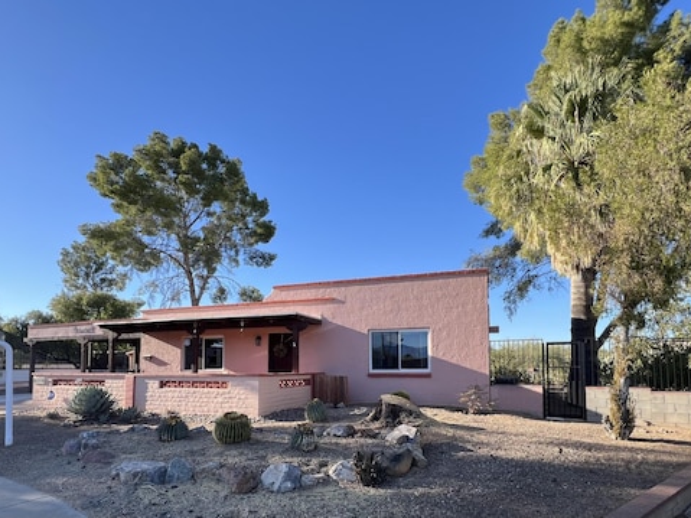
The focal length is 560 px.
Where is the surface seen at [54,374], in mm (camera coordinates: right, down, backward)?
(-9636, 3816, -18300)

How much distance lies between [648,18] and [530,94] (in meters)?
4.00

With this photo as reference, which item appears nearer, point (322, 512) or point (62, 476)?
point (322, 512)

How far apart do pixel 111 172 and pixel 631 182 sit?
2431cm

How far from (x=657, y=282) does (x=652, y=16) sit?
12.6 metres

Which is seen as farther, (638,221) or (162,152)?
(162,152)

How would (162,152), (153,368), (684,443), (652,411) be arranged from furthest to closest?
(162,152) > (153,368) > (652,411) > (684,443)

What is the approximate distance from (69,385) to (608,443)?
1573 centimetres

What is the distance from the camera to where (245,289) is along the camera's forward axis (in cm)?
3067

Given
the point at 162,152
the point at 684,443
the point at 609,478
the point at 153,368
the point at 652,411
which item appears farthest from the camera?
the point at 162,152

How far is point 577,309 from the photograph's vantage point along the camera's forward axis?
51.8 feet

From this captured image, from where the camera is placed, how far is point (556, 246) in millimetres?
11087

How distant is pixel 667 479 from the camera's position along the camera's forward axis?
289 inches

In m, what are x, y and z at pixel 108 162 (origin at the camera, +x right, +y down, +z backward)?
(-11.55, -4.71, -27.03)

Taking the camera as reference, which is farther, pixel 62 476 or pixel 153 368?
pixel 153 368

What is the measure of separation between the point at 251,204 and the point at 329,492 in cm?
2373

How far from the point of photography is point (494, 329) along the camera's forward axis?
52.3ft

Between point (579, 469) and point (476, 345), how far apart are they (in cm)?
808

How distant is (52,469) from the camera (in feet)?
28.5

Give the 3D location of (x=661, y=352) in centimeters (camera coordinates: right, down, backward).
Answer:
(714, 212, -1265)

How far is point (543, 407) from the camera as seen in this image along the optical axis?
47.0 feet

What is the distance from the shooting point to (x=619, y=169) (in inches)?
345

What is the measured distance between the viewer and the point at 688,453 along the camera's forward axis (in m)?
9.22
